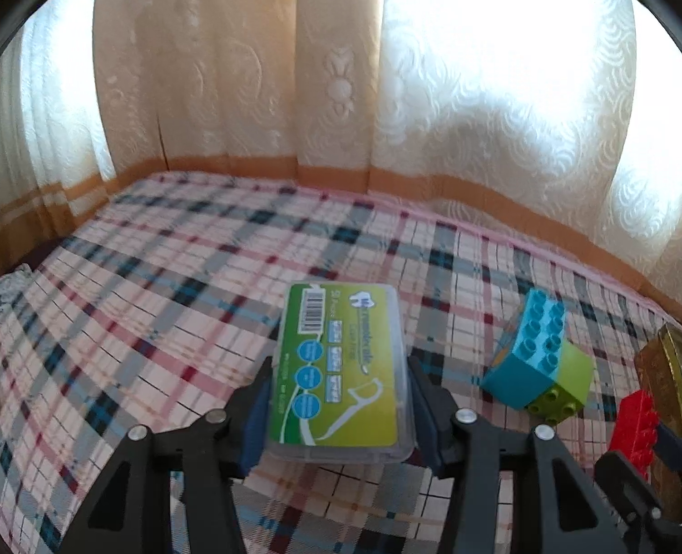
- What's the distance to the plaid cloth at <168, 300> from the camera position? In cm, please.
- Approx. 17.2cm
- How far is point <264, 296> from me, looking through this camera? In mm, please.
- Approx. 182mm
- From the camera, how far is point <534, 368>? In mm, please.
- Approx. 108mm
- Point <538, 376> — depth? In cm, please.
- Approx. 10.8cm
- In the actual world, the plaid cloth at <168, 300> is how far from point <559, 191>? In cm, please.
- Approx. 37.2cm
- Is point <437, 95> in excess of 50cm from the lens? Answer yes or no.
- No
